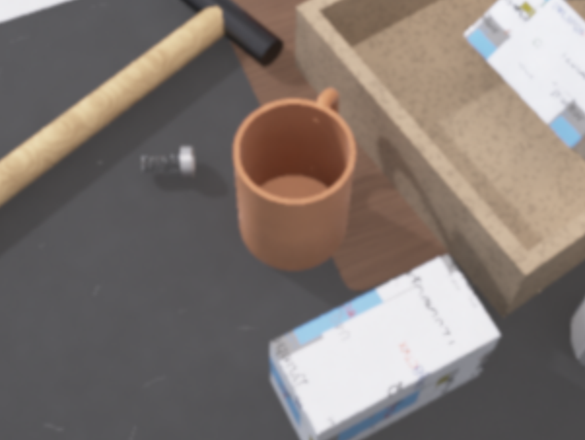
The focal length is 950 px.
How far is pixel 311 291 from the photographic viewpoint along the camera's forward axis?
0.68 m

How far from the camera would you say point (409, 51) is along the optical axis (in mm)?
766

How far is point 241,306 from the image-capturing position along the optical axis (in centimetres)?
67.0

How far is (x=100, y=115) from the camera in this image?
715 mm

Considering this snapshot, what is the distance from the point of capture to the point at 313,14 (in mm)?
692

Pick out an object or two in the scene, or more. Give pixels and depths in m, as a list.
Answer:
- box [381,357]: 0.573 m
- hammer [96,111]: 0.713 m
- mug [294,166]: 0.699 m

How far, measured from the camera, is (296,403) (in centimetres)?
58.1

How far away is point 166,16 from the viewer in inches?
30.87

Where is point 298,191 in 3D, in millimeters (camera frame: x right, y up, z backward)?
(4, 21, -706)

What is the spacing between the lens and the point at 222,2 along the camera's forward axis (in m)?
0.76
